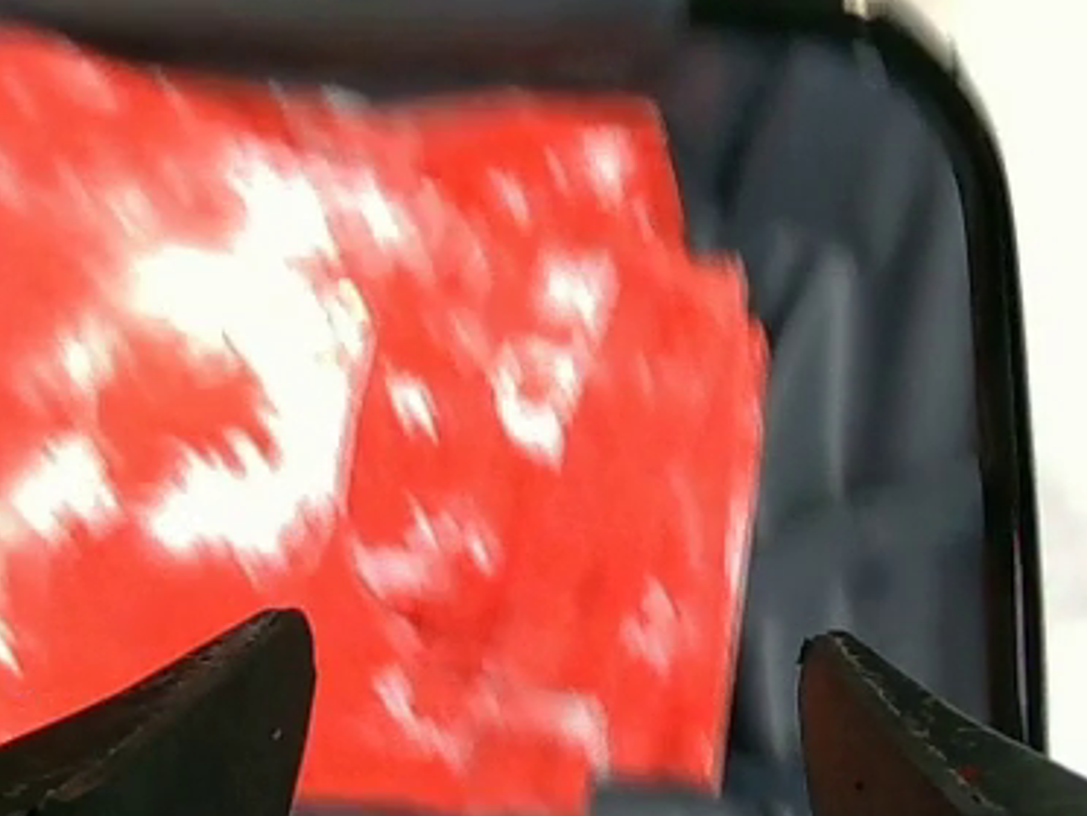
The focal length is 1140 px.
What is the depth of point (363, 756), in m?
0.361
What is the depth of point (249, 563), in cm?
34.1
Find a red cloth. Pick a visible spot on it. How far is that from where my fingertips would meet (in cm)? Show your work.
Where the fingertips would meet: pixel (552, 640), depth ≈ 14.9 cm
Red cloth: pixel (404, 375), depth ≈ 35.2 cm
Forward = object depth - fingertip depth = 35.2 - 14.9 = 20.3 cm
Right of the fingertips ≈ -5.4 cm
Down from the fingertips ≈ -5.9 cm
Total distance = √(forward² + right² + down²) = √(20.3² + (-5.4)² + (-5.9)²) = 21.8 cm
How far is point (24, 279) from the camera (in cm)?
31.7
